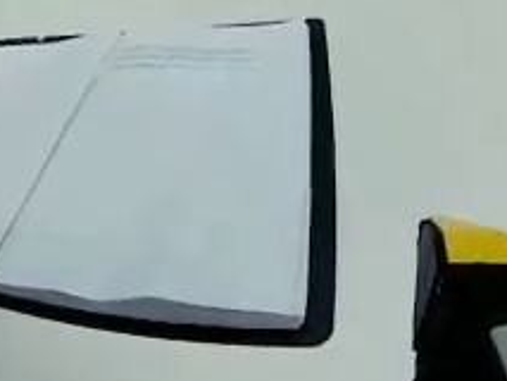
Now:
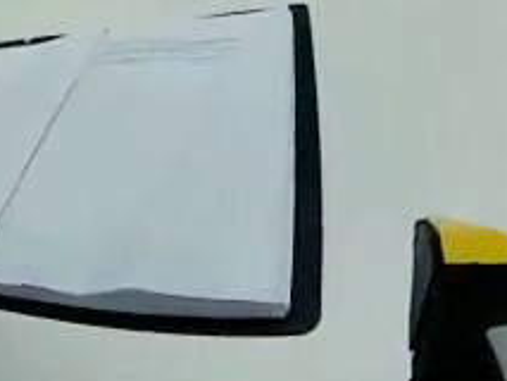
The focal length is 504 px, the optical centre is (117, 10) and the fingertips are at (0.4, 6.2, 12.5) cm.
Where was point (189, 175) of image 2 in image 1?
[206, 184]
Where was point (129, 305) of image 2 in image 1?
[145, 313]
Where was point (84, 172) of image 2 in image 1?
[101, 177]
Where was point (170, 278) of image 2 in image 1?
[187, 287]
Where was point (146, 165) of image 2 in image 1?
[163, 173]
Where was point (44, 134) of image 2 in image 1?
[59, 136]
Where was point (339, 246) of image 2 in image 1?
[351, 260]
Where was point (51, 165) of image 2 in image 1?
[67, 168]
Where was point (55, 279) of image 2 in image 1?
[72, 284]
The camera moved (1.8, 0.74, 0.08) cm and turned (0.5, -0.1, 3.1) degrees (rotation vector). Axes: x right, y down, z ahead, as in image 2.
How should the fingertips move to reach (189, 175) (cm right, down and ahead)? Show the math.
Match in image 1: (206, 184)
Lens distortion: too large to triangulate
Estimated depth ≈ 29.6 cm
Right of the camera ≈ 4.4 cm
Down from the camera ≈ 10.1 cm
From the fingertips = (right, down, depth) - fingertips = (4.4, 10.1, 29.6) - (0.4, 6.2, 12.5) = (4.0, 3.9, 17.1) cm
Between the fingers? no
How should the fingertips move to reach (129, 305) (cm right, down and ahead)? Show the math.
Match in image 1: (145, 313)
Lens distortion: too large to triangulate
Estimated depth ≈ 22.9 cm
Right of the camera ≈ 0.6 cm
Down from the camera ≈ 15.3 cm
From the fingertips = (right, down, depth) - fingertips = (0.6, 15.3, 22.9) - (0.4, 6.2, 12.5) = (0.2, 9.1, 10.4) cm
Between the fingers? no
